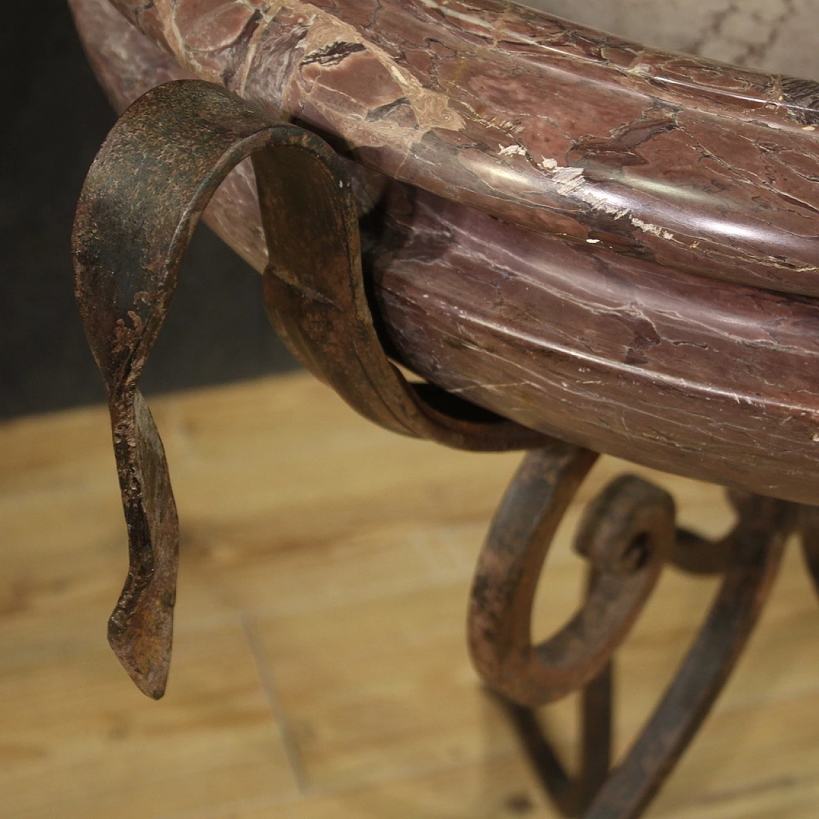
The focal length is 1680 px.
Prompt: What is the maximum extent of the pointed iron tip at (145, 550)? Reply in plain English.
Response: around 0.100 m

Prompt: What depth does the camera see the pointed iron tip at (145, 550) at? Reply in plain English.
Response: About 0.541 m.

